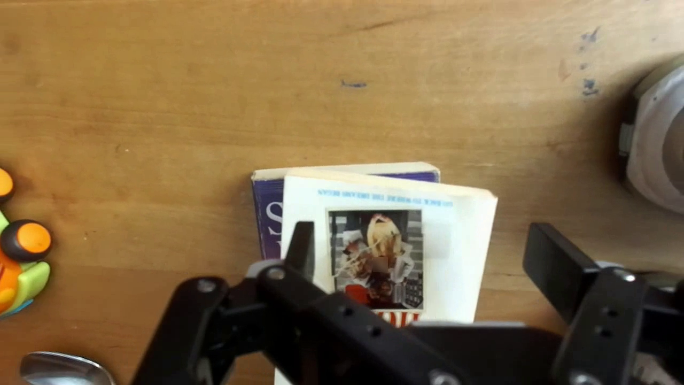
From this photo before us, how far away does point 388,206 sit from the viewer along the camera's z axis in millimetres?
196

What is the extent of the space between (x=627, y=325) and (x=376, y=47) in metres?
0.180

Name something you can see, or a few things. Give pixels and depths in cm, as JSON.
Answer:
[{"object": "spoon", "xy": [61, 369], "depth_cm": 28.9}]

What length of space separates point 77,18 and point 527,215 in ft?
0.968

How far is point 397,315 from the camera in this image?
0.204m

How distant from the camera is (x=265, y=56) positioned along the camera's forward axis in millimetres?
229

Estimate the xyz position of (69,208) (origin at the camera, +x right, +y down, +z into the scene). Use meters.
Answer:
(-0.190, 0.010, 0.271)

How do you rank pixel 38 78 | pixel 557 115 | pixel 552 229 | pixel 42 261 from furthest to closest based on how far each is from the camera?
pixel 42 261 > pixel 38 78 > pixel 557 115 > pixel 552 229

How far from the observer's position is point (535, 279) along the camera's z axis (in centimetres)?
15.3

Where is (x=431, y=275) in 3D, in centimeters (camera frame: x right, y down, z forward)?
(4.4, 4.2, 20.0)

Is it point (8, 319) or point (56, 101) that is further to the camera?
point (8, 319)

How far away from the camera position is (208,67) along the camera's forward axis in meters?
0.234

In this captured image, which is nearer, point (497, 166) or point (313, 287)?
point (313, 287)

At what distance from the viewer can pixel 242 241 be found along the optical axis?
0.263 metres

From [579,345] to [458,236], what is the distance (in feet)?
0.380

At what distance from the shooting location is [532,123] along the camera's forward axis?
223 mm

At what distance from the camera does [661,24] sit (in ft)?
0.669

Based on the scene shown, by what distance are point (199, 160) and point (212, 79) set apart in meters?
0.051
